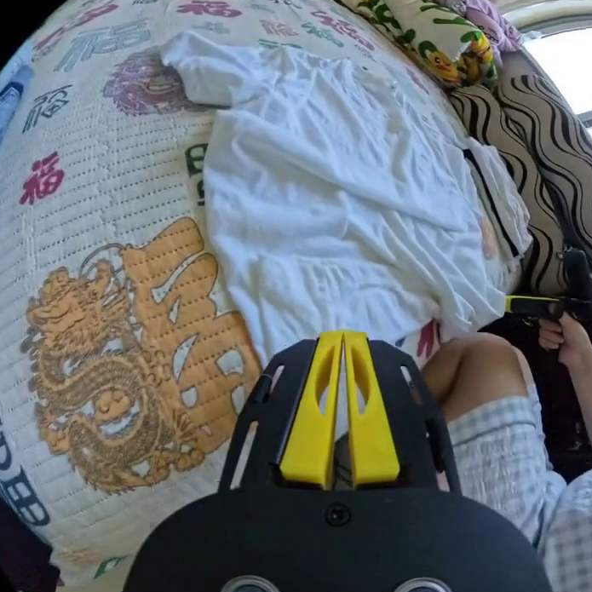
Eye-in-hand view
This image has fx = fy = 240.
Looking at this photo, what's the depth of point (217, 412)?

about 15.1 centimetres

Tell me the distance between the camera and point (290, 188).

about 20.9 centimetres

camera to point (412, 288) distance pls

about 27.2 centimetres

Work out how far point (149, 244) is from the camera's viewpoint.

about 16.4 centimetres

So how much further back is point (199, 443) than point (396, 415), then?

about 7.3 centimetres

Given 30 centimetres, is point (521, 240) nearer the camera than that?

nope

